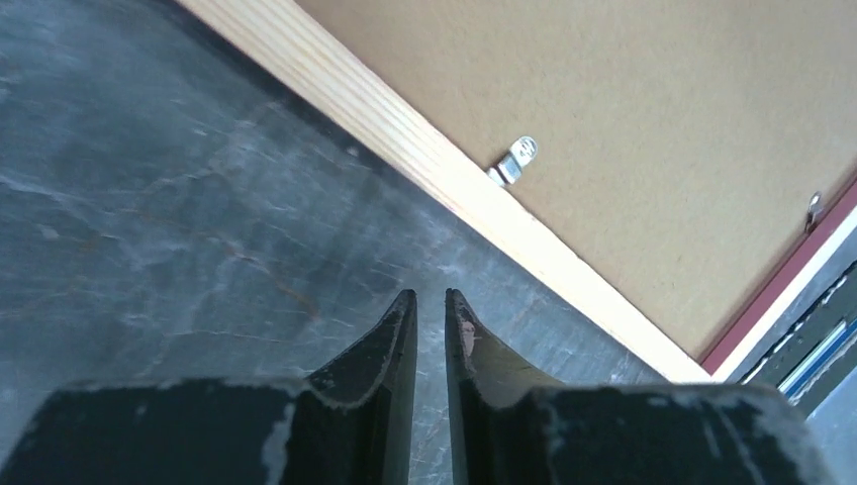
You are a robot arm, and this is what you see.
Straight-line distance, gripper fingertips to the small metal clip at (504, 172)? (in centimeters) 5 centimetres
